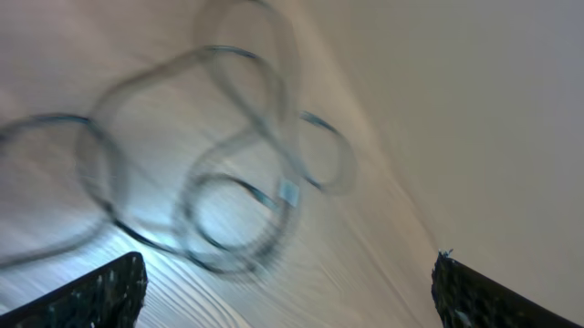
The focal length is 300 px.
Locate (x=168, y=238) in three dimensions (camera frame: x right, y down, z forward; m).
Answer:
(-0.135, 0.080, 0.320)

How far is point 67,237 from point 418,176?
54.1 cm

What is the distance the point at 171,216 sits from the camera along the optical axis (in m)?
0.323

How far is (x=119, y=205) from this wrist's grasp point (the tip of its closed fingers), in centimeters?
26.2

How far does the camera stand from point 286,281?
16.18 inches

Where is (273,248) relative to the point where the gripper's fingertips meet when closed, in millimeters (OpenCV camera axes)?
(-26, 80, 306)

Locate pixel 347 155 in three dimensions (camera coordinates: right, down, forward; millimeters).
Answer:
(91, -15, 498)

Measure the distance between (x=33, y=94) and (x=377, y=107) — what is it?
45.5 centimetres

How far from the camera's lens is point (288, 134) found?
42.6 centimetres

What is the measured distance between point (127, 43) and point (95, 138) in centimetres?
10.5

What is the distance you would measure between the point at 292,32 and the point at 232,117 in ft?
0.556

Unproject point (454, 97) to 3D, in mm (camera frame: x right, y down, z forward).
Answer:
(232, -97, 422)

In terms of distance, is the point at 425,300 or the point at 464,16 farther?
the point at 425,300

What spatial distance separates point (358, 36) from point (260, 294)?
1.295 ft

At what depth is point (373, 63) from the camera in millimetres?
461

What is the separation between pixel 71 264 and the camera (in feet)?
0.879

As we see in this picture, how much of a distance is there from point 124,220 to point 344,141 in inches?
13.27

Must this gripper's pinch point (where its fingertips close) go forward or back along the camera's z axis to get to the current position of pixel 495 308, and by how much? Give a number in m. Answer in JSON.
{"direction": "back", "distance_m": 0.028}

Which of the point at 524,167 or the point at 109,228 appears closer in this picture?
the point at 109,228

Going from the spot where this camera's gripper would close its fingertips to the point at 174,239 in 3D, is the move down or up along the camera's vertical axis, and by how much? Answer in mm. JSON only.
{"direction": "down", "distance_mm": 48}

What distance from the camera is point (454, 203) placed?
56.3 cm

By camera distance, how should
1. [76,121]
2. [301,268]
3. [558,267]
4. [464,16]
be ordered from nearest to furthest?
1. [76,121]
2. [464,16]
3. [301,268]
4. [558,267]

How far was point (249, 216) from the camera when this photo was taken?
381 millimetres

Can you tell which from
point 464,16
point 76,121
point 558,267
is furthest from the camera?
point 558,267

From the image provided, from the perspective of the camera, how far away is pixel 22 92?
253 millimetres

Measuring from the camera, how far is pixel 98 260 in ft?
0.918

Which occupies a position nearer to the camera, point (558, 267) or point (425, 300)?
point (558, 267)
